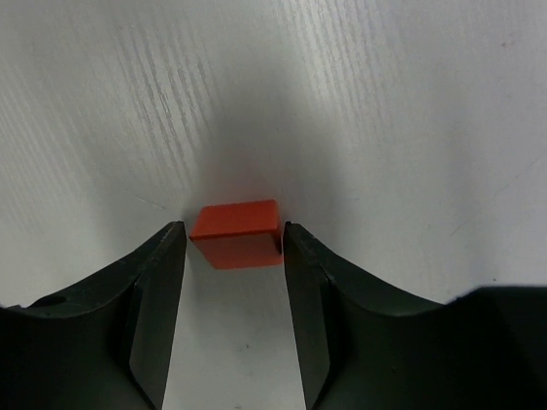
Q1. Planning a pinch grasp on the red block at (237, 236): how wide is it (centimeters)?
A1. 3.1 cm.

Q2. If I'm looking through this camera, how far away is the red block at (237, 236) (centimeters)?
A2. 13.2 cm.

